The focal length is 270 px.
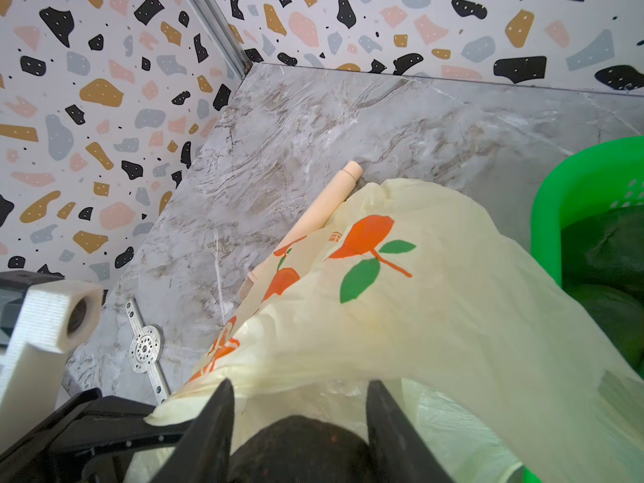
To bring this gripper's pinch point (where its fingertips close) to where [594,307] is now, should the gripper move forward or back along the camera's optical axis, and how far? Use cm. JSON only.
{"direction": "forward", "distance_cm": 12.9}

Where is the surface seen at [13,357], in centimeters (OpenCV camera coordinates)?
(-14.9, 5.2, 11.9)

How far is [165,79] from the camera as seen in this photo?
0.503m

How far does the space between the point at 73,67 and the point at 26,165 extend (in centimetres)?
16.2

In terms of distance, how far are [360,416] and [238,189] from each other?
0.417 meters

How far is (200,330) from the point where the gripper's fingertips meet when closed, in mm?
355

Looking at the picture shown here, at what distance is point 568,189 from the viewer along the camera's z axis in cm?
22.8

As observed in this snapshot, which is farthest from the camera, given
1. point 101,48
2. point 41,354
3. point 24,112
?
point 101,48

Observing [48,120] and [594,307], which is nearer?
[594,307]

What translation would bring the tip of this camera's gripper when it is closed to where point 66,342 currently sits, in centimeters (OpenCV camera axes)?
(-12.4, -0.1, 3.6)

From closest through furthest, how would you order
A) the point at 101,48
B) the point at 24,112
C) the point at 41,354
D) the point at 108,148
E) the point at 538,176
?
the point at 41,354
the point at 538,176
the point at 24,112
the point at 101,48
the point at 108,148

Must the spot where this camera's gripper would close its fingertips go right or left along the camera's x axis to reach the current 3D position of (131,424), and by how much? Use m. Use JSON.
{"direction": "left", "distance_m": 0.095}

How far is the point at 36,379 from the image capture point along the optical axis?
0.425 feet

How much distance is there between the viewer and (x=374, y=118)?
425 millimetres

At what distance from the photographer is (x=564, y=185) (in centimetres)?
22.6

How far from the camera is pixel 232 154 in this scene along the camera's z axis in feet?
1.652

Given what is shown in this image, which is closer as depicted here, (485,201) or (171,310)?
(485,201)

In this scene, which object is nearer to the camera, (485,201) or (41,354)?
(41,354)

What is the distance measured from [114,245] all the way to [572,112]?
75.7cm

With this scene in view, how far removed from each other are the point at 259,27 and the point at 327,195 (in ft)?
1.237

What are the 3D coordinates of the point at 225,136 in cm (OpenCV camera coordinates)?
(-19.6, -19.7, 52.9)

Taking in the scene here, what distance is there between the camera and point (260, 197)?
445mm

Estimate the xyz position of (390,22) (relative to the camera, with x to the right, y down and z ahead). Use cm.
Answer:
(9.7, -29.6, 39.8)

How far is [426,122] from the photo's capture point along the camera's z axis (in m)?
0.395

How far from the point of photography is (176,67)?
20.21 inches

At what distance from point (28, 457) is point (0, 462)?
0.033ft

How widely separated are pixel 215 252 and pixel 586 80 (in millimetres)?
542
